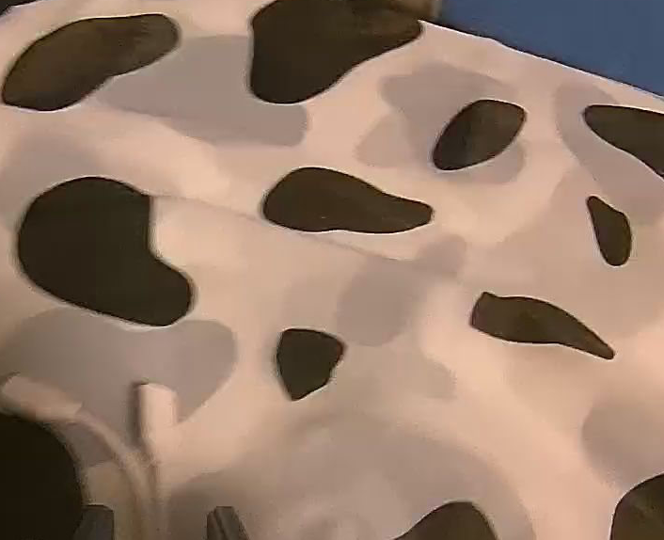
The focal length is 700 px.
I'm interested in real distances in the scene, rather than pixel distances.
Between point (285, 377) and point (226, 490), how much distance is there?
40 mm

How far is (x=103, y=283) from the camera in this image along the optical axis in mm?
216

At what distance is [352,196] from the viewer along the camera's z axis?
26.3 centimetres

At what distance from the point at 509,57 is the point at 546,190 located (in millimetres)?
87

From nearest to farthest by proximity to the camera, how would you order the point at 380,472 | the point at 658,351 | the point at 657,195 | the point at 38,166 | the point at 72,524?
1. the point at 72,524
2. the point at 380,472
3. the point at 658,351
4. the point at 38,166
5. the point at 657,195

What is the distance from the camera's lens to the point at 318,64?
31.0 cm

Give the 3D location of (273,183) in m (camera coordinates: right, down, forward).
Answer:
(-0.021, -0.032, 0.262)

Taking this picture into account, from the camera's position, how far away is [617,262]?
24.9 centimetres

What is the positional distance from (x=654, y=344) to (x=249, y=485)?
0.477ft

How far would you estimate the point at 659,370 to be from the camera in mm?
218

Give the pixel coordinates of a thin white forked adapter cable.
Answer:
(137, 452)

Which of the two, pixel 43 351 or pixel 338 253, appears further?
pixel 338 253

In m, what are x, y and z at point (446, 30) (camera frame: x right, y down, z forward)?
(0.060, -0.117, 0.333)

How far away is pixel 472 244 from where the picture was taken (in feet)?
0.829

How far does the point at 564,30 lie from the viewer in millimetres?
316

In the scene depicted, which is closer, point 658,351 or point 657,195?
point 658,351

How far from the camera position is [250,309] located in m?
0.219
